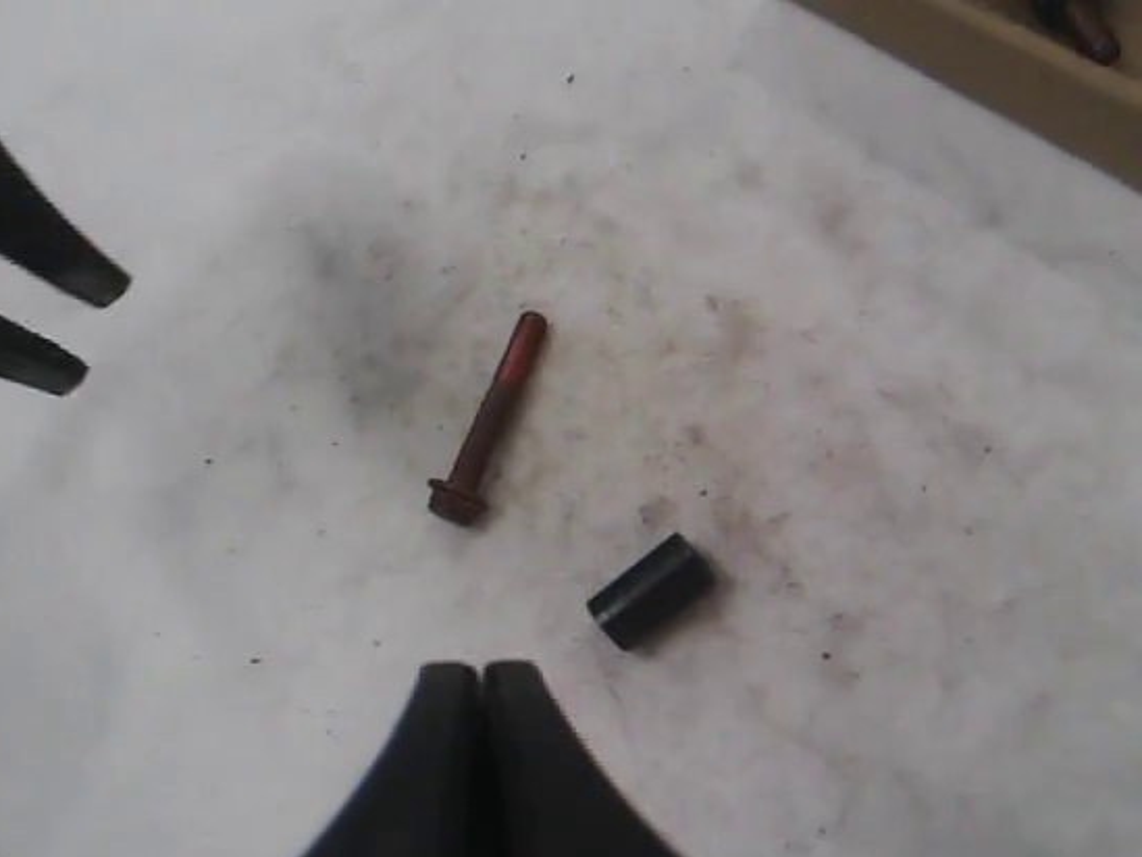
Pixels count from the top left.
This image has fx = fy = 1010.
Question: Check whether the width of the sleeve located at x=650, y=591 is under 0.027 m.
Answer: Yes.

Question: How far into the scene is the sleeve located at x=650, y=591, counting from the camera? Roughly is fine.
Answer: Depth: 28 cm.

